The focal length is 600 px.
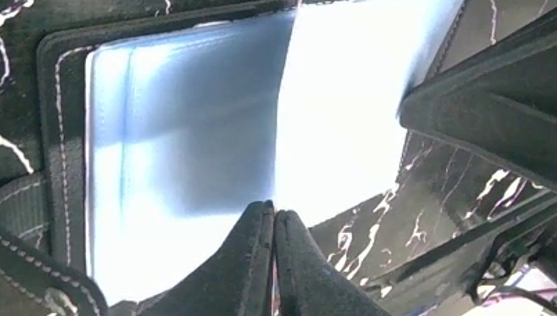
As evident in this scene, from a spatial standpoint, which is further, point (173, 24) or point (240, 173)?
point (240, 173)

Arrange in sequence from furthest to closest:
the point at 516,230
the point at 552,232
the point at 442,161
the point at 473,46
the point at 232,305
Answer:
the point at 552,232
the point at 516,230
the point at 442,161
the point at 473,46
the point at 232,305

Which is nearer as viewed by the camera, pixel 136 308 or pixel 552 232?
pixel 136 308

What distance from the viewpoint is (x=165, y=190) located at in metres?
0.19

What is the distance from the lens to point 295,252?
0.11 metres

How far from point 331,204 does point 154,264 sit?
84mm

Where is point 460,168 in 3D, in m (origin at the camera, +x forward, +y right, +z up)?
(0.330, 0.101, -0.006)

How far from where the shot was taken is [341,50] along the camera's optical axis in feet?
0.64

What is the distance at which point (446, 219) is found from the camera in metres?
0.37

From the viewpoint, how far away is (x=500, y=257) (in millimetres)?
490

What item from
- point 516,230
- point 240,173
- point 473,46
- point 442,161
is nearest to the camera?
point 240,173

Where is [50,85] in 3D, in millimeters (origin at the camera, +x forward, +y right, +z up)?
(142, -54, 17)

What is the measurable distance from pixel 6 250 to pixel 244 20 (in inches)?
3.32

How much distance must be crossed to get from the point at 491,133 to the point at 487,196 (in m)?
0.19

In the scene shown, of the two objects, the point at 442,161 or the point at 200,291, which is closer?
the point at 200,291

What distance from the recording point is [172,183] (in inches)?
7.40

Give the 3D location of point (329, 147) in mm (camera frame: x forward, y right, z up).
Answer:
(226, 19, 4)

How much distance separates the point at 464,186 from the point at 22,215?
0.862 feet

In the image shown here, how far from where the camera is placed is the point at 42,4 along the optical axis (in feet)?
0.42

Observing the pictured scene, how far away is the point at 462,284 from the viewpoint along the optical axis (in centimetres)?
48.6

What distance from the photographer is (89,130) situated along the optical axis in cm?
15.6

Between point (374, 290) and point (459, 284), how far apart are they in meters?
0.13

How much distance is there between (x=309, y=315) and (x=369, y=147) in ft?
0.55
